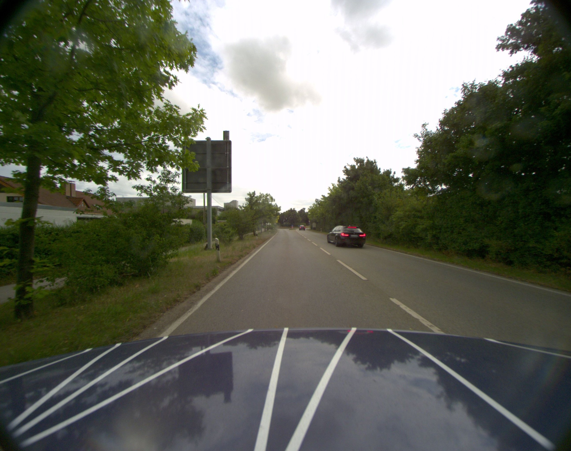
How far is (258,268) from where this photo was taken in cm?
797

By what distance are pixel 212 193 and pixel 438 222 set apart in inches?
526

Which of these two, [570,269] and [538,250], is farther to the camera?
[538,250]

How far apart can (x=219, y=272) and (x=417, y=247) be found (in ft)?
38.8

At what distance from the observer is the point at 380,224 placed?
16.4 meters

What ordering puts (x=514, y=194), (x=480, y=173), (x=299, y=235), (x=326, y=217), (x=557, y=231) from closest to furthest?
(x=557, y=231) → (x=514, y=194) → (x=480, y=173) → (x=299, y=235) → (x=326, y=217)

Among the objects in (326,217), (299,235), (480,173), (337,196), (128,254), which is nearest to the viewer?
(128,254)

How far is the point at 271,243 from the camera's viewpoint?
18.4 meters

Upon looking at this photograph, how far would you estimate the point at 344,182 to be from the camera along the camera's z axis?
21258mm

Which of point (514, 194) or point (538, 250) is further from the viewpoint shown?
point (514, 194)

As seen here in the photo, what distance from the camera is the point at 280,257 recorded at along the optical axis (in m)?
9.97

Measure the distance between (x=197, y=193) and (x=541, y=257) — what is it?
640 inches

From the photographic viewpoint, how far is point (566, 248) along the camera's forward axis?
216 inches

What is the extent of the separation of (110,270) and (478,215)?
41.6 ft

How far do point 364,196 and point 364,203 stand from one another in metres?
0.74

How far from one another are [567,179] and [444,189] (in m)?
4.12

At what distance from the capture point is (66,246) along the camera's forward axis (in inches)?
192

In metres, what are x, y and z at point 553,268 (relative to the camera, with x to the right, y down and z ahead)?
(8.18, 1.24, 6.14)

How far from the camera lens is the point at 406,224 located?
463 inches

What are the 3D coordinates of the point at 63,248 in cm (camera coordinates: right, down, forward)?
(-489, 44, 440)

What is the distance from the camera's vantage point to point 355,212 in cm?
2254

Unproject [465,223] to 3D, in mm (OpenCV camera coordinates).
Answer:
(7903, -168, 8860)

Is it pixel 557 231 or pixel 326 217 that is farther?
pixel 326 217
